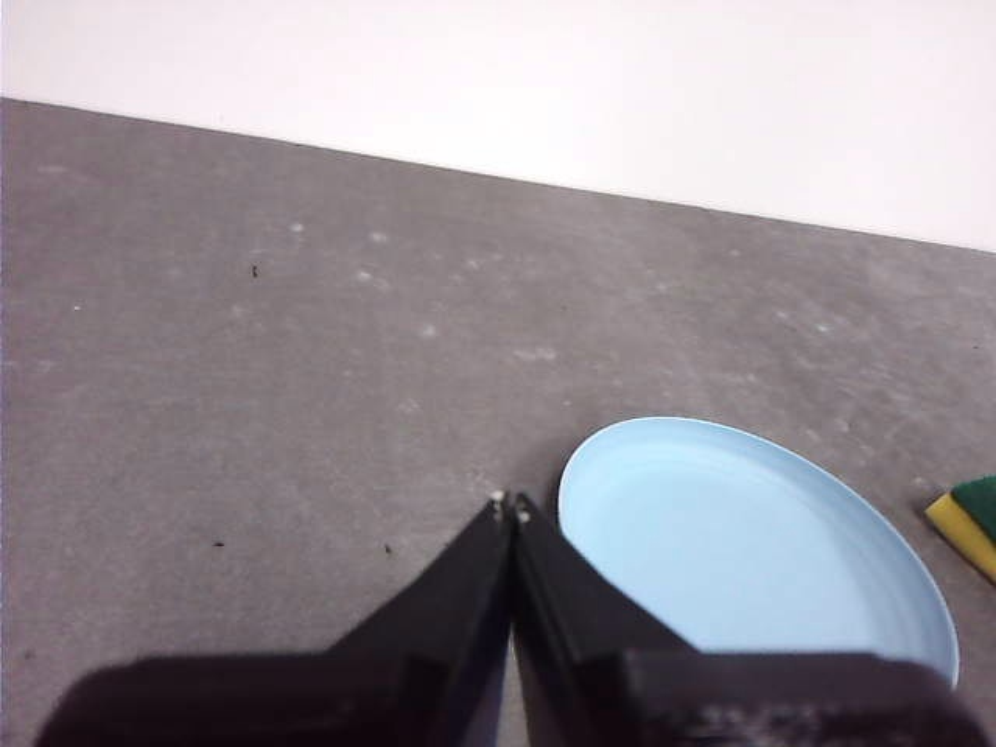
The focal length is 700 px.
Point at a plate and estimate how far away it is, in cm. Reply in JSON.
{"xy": [741, 543], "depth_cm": 38.9}
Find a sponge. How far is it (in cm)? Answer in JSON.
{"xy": [962, 514], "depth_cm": 43.1}
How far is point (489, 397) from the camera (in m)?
0.449
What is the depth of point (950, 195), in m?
0.957
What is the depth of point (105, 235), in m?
0.491
